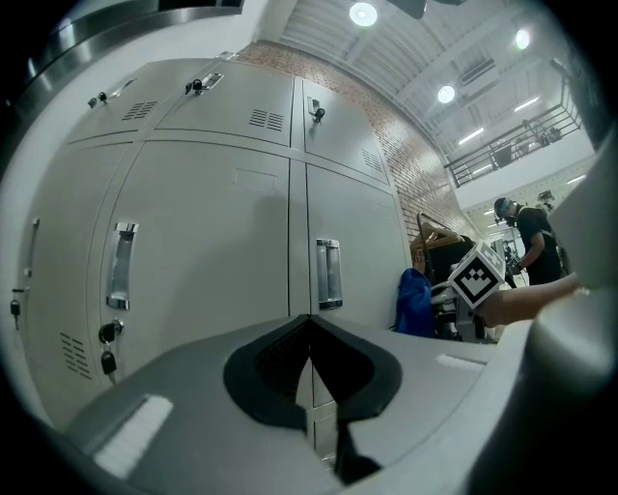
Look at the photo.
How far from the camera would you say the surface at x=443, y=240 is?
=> about 34.8 inches
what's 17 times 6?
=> 102
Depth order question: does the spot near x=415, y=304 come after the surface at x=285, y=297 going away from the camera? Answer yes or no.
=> yes
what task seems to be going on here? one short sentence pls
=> Someone seems to be using a gripper to work at a bank of lockers, perhaps to open one.
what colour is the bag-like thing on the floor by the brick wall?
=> bright blue
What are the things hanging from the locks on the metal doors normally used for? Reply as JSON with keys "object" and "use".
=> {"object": "keys", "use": "locking and unlocking the doors"}
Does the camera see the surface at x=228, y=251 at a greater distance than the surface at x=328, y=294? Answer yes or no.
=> no
